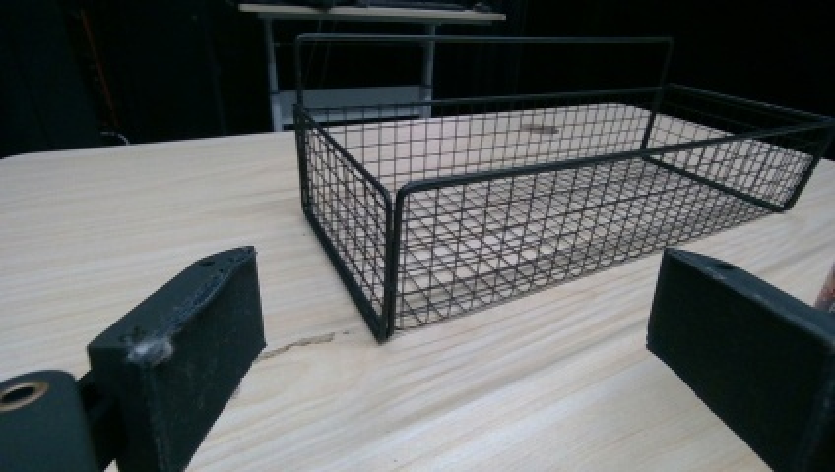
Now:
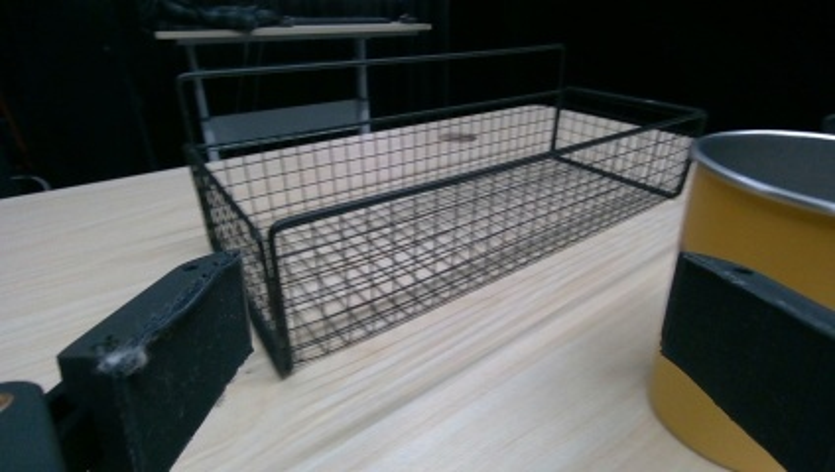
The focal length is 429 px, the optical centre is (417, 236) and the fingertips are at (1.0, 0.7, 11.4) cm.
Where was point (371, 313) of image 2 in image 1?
[467, 291]
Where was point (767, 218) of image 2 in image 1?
out of view
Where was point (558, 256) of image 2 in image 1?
[654, 258]
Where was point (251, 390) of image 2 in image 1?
[349, 351]
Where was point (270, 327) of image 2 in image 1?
[376, 291]
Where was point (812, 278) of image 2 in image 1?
out of view
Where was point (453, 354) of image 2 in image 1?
[552, 343]
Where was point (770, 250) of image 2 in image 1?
out of view
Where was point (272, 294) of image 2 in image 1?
[389, 256]
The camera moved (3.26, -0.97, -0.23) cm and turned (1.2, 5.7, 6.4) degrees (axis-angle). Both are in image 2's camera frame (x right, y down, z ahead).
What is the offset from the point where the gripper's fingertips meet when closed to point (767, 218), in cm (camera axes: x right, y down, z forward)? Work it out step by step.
In image 1: out of view, so can't triangulate
Depth ≈ 11.9 cm
Right of the camera = (x - centre x) * depth / focal length = (767 - 417) * 11.9 / 429 = 9.7 cm
Down from the camera = (y - centre y) * depth / focal length = (218 - 236) * 11.9 / 429 = -0.5 cm
Offset = (right, down, depth) - fingertips = (9.7, -0.5, 11.9) - (1.0, 0.7, 11.4) = (8.7, -1.2, 0.5) cm
If I closed now, would that point be between the fingertips? no
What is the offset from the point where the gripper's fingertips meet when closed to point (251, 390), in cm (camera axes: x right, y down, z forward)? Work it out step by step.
In image 1: (349, 351)
Lens distortion: small
Corrected for the turn = (349, 351) rotated by (-1.2, -5.7, -6.4) degrees = (318, 373)
Disparity in x = 318 - 251 = 67 px
Pixels from centre = 318 - 417 = -99 px
Depth = (focal length * move right - pixels from centre * move ahead) / disparity = (429 * 3.26 - (-99) * (-0.23)) / 67 = (1398.54 - 22.77) / 67 = 1375.77 / 67 = 20.5 cm
Right of the camera ≈ -8.1 cm
Down from the camera ≈ 7.5 cm
Offset = (right, down, depth) - fingertips = (-8.1, 7.5, 20.5) - (1.0, 0.7, 11.4) = (-9.1, 6.8, 9.1) cm
If I closed now, would that point be between the fingertips? no
